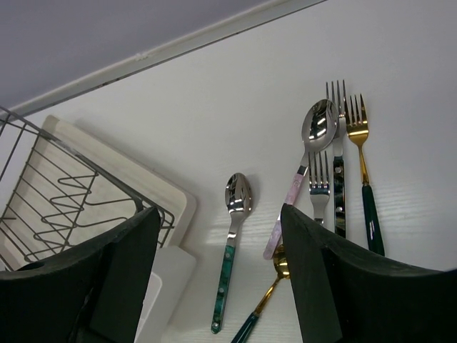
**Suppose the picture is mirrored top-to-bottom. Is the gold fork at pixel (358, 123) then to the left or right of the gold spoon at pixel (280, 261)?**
Right

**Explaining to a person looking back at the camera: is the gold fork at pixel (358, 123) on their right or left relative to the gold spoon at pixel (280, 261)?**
Left

